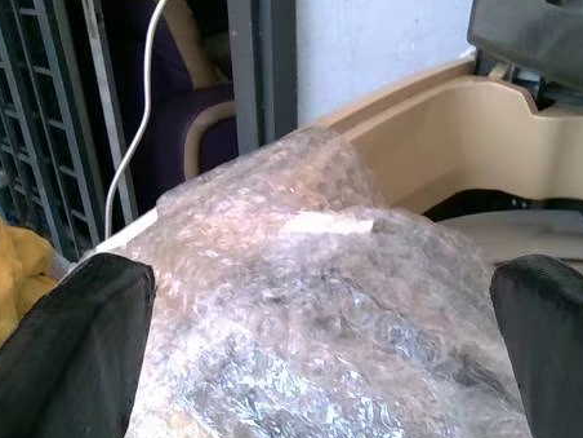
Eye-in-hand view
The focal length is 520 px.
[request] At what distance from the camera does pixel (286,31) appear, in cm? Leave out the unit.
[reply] 77.4
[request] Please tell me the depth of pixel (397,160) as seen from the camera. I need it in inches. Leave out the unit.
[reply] 13.9
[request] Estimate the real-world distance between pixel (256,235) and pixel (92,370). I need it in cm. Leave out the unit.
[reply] 13.8
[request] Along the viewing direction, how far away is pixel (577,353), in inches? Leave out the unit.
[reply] 2.9
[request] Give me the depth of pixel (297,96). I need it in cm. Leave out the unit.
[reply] 82.4
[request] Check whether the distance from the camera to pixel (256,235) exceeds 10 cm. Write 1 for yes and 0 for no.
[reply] 1
